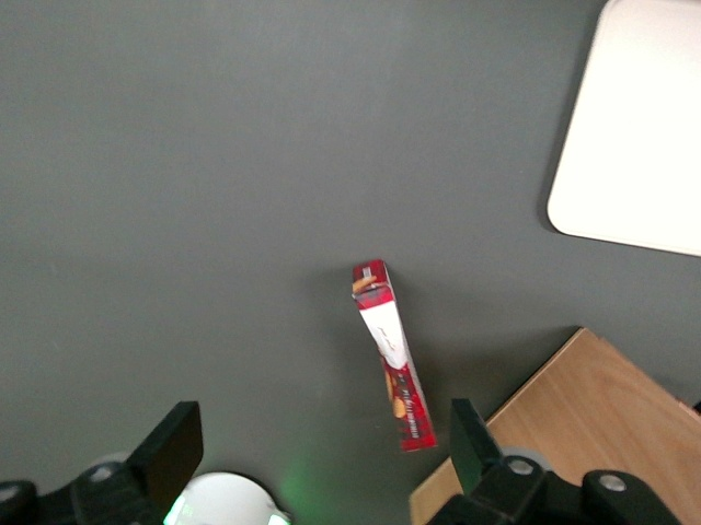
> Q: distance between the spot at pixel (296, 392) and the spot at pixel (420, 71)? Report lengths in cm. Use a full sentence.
The 3D distance between the spot at pixel (296, 392) and the spot at pixel (420, 71) comes to 44.5 cm.
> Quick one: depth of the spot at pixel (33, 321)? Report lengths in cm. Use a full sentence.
The spot at pixel (33, 321) is at a depth of 57.8 cm.
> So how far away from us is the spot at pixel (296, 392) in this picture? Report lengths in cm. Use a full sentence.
Seen from the camera, the spot at pixel (296, 392) lies at a depth of 60.1 cm.
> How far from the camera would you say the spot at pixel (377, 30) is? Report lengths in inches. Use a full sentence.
Measured from the camera, the spot at pixel (377, 30) is 18.3 in away.
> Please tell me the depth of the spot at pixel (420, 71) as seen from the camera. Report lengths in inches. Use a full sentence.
The depth of the spot at pixel (420, 71) is 18.7 in.
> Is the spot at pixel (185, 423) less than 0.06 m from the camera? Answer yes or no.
no
